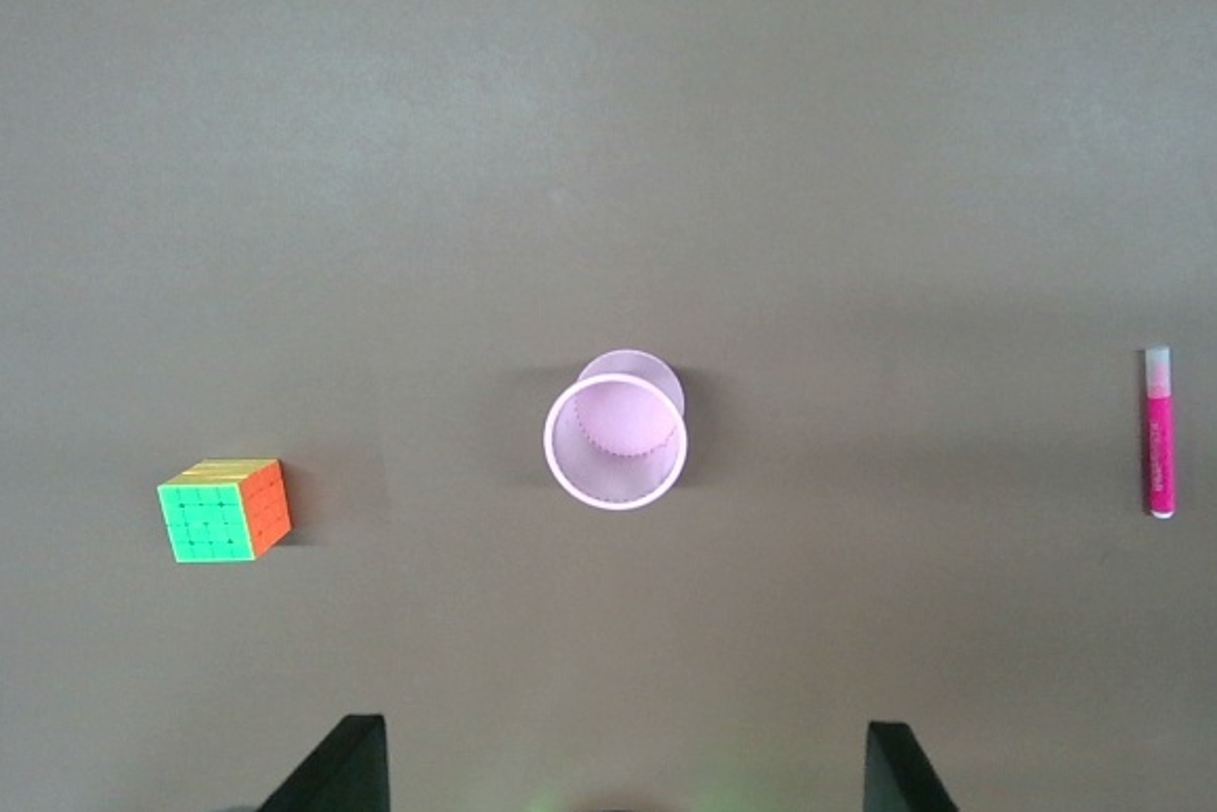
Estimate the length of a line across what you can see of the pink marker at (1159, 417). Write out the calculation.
True size ≈ 12.9 cm
Endpoints: (1158, 347), (1162, 517)
Apparent size = √((1162 - 1158)² + (517 - 347)²) = 170 px
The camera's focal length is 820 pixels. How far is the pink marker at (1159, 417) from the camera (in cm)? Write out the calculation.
Depth = focal length · true size / apparent size = 820 · 12.9 / 170 = 62.2 cm
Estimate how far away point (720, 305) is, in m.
0.582
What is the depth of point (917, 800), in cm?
12.1
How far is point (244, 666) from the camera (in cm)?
68.5
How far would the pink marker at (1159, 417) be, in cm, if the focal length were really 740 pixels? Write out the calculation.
Depth = focal length · true size / apparent size = 740 · 12.9 / 170 = 56.2 cm
